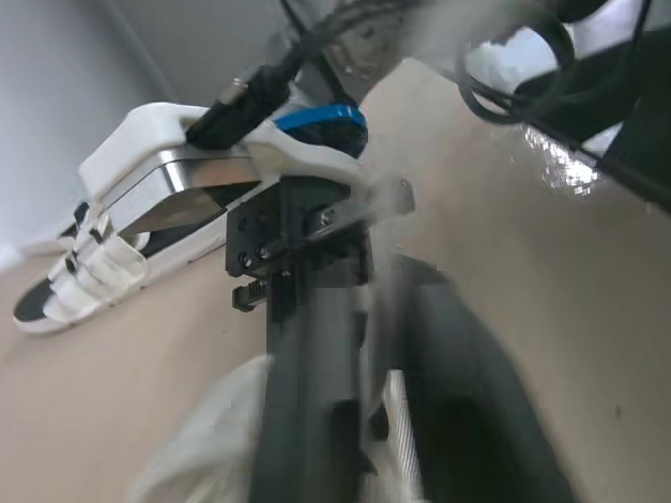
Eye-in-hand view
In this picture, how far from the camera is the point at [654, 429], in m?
approximately 0.122 metres
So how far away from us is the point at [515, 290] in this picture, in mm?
approximately 186 millimetres
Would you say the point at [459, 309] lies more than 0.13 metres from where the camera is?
no
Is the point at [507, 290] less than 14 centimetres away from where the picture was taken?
no
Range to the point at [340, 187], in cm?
approximately 18.1 centimetres
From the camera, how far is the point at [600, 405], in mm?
approximately 134 millimetres
